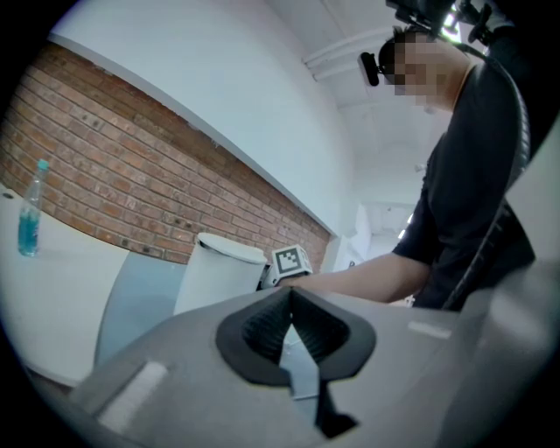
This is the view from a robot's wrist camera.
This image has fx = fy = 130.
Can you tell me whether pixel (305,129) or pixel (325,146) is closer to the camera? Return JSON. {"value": "pixel (305,129)"}
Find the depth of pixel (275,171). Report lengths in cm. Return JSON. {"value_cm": 80.7}
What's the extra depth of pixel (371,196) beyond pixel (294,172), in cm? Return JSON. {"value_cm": 92.6}
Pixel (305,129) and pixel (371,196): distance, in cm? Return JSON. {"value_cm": 156.0}
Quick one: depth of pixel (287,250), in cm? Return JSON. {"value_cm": 29.3}
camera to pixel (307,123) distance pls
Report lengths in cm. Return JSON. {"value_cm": 100.0}
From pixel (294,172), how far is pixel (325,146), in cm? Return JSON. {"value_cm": 68.8}
